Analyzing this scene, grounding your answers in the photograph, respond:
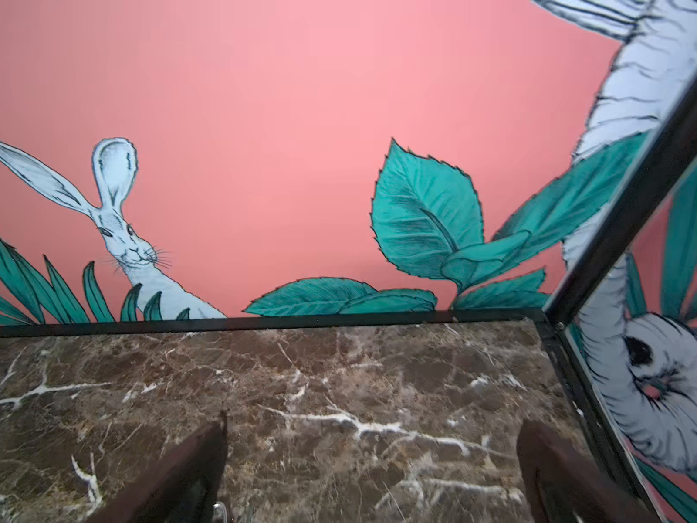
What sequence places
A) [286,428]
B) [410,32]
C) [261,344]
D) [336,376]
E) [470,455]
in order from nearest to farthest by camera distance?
[410,32] → [470,455] → [286,428] → [336,376] → [261,344]

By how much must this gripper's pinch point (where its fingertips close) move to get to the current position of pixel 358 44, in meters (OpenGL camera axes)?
(0.004, 0.238, -0.182)

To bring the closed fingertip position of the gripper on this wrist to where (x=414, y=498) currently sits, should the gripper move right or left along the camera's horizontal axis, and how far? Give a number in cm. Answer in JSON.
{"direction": "right", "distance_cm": 6.8}

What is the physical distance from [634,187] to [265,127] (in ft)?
1.418

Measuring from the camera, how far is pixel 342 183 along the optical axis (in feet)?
1.200

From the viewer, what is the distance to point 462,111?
11.91 inches

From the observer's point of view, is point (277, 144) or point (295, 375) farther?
point (295, 375)

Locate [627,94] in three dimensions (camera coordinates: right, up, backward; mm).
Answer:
(280, 156, -277)

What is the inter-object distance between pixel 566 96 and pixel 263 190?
345 mm

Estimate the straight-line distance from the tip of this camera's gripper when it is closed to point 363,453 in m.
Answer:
0.311

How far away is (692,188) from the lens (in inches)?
11.11

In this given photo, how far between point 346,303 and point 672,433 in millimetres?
440

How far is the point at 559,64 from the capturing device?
0.268m

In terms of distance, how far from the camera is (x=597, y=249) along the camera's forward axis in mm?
381

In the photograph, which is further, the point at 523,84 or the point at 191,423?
the point at 191,423

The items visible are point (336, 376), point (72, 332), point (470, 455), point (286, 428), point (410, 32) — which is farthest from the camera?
point (72, 332)

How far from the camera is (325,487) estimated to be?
33.4 cm

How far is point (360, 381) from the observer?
0.415 meters

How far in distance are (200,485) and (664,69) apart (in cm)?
44.7

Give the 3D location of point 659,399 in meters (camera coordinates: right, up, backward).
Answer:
(0.370, -0.153, -0.314)

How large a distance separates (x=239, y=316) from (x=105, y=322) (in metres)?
0.242

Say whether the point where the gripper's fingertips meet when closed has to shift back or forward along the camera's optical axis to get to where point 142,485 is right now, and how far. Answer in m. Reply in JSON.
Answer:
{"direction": "back", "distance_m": 0.023}

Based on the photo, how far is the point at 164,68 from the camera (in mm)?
299

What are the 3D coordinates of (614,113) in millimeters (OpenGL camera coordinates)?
(277, 144, -289)

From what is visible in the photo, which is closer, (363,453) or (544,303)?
(363,453)

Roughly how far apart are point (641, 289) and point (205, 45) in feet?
1.787

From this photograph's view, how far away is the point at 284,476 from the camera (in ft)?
1.139
